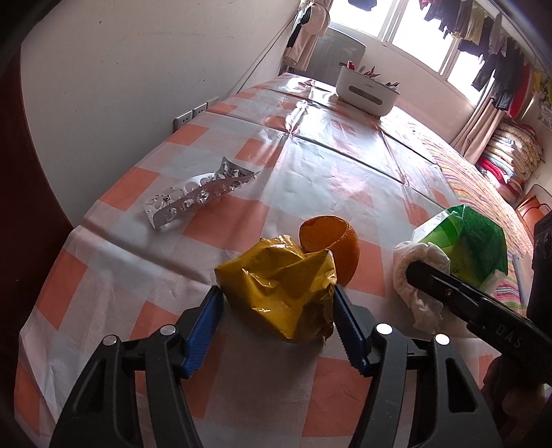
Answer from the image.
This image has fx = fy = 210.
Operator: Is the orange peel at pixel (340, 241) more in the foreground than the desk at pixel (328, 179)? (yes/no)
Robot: Yes.
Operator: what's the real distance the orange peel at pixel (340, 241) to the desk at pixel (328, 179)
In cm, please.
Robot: They're about 12.3 cm apart.
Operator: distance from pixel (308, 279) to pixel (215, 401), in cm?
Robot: Best guess: 8.6 cm.
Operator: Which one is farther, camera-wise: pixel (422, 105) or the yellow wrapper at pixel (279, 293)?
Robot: Pixel (422, 105) is the more distant one.
